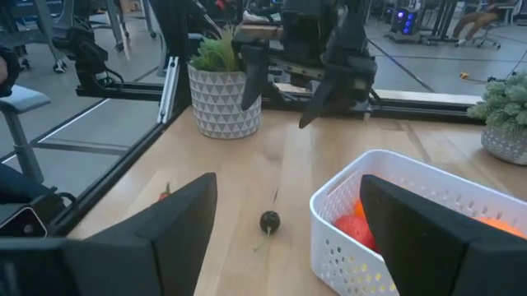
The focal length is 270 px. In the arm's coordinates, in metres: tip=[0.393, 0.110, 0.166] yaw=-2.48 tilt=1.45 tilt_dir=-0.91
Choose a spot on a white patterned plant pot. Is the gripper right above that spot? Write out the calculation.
White patterned plant pot: at (226, 122)
Where the gripper would land: below the image
Gap right in the image ≈ -0.076 m
Gap up in the image ≈ 0.355 m
Image right, in the arm's axes = (cos(yaw), sin(yaw)) = (cos(-2.48), sin(-2.48)) = (-0.789, -0.614)
Image up, in the arm's axes = (-sin(yaw), cos(yaw)) = (0.614, -0.789)
Move = gap right × image right + gap up × image up = -0.076 × (-0.789, -0.614) + 0.355 × (0.614, -0.789) = (0.278, -0.233) m
Goal = tip + move = (0.393, 0.110) + (0.278, -0.233) = (0.671, -0.123) m
Distance to move = √(0.278² + (-0.233)²) = 0.363 m
Lined up (within 0.02 m)? 0.363 ≥ 0.02, so no
